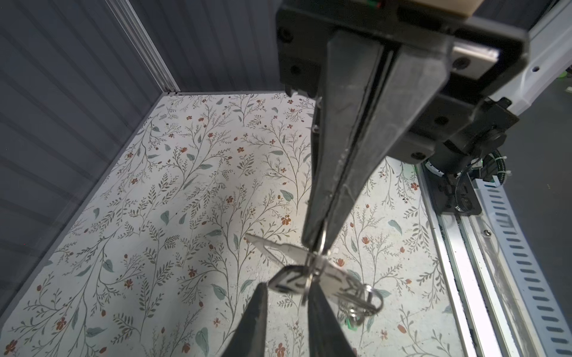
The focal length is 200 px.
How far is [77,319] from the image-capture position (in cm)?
32.6

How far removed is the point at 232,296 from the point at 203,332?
5.8cm

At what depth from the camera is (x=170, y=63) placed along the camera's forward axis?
65.1 centimetres

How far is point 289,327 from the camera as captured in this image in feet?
0.95

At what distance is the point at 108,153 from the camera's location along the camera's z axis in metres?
0.53

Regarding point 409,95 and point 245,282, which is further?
point 245,282

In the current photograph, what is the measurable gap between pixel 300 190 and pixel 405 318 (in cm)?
24.7

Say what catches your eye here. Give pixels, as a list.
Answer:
- silver key [276, 247]

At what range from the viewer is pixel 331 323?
0.07m

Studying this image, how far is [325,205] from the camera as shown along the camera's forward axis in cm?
7.7

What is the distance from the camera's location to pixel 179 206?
0.42m

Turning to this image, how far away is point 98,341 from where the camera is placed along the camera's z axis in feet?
1.00

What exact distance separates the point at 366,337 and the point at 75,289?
0.49 m

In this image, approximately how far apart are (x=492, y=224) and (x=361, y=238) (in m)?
0.21

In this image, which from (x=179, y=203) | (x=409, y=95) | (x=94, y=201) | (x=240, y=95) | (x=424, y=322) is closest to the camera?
(x=409, y=95)

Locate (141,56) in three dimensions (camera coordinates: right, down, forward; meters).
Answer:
(-0.440, -0.347, 0.608)

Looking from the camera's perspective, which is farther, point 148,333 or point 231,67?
point 231,67

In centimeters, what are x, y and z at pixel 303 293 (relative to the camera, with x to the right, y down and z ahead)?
(0.8, 4.7, 8.9)
